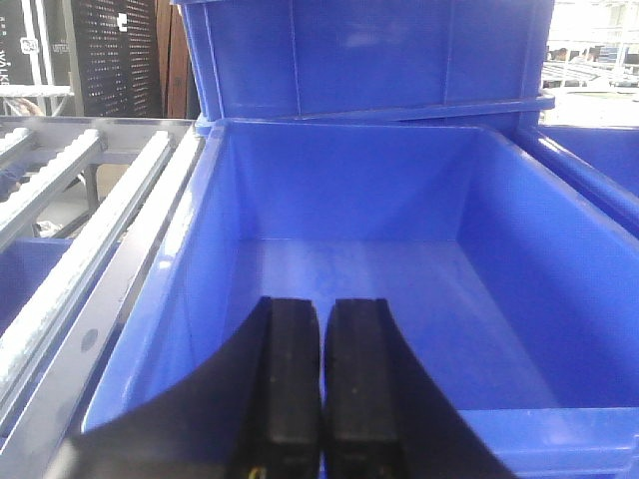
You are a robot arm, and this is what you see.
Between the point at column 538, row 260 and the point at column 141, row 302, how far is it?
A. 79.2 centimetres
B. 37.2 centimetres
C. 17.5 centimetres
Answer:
B. 37.2 centimetres
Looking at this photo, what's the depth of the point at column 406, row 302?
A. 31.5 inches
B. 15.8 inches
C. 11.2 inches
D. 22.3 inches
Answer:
D. 22.3 inches
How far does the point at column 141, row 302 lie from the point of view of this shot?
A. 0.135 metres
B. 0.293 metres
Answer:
B. 0.293 metres
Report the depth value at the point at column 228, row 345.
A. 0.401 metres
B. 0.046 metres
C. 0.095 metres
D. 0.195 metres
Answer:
C. 0.095 metres
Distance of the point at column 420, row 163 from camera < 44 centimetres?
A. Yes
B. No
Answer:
B. No
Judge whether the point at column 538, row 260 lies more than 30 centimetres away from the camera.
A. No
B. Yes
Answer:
B. Yes
